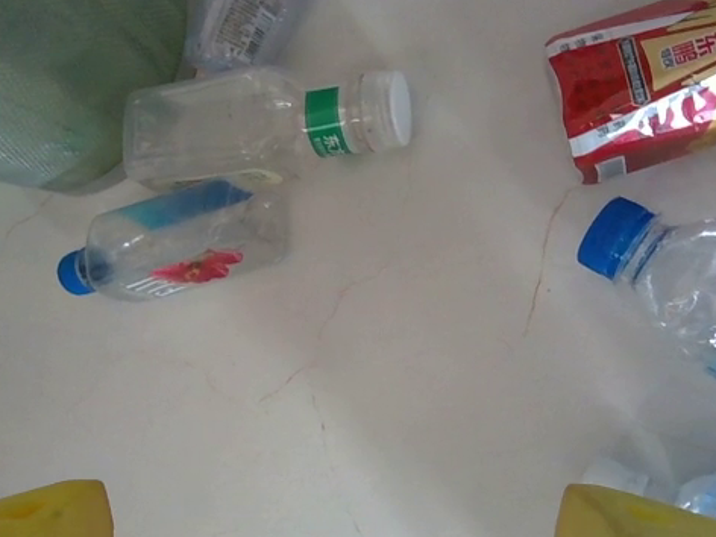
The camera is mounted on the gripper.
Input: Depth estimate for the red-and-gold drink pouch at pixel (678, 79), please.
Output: 22.5 centimeters
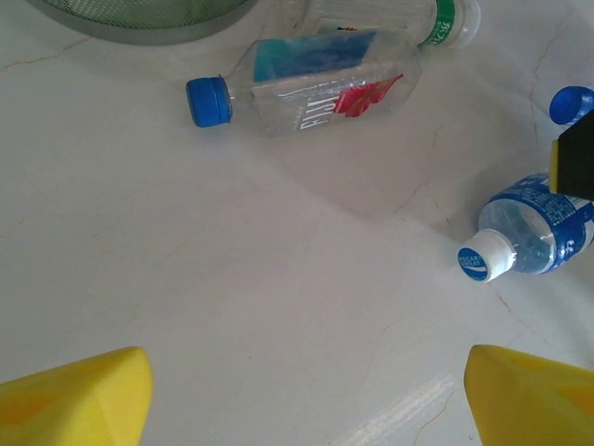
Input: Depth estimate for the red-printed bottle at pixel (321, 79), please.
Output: 24.6 centimeters
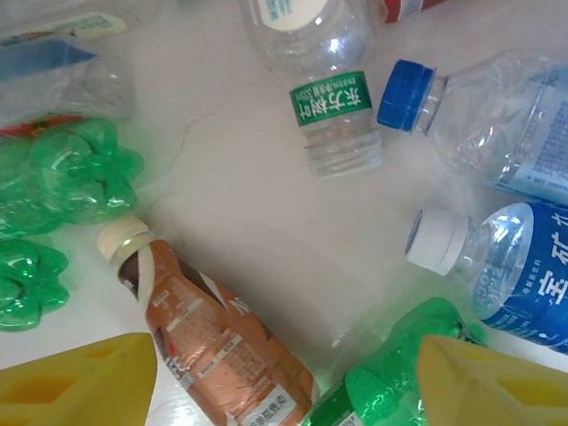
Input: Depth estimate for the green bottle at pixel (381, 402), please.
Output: 18.6 centimeters
